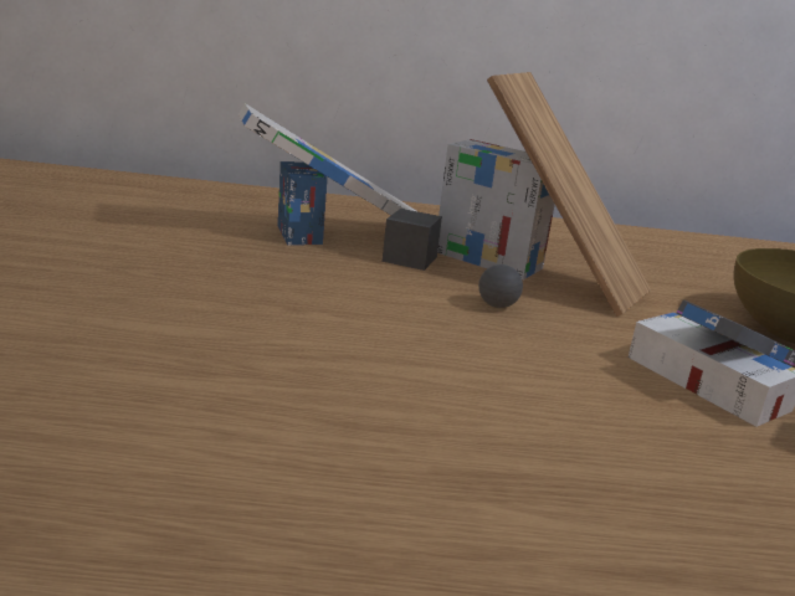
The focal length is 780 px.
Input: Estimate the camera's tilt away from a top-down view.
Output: roughly 67°
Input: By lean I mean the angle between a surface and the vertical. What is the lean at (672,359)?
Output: roughly 0°
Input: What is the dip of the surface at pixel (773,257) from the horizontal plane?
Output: roughly 84°
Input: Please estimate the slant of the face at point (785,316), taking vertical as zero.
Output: roughly 23°
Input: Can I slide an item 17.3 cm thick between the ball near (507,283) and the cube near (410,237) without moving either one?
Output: no
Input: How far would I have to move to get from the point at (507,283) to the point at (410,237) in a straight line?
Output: roughly 12.9 cm
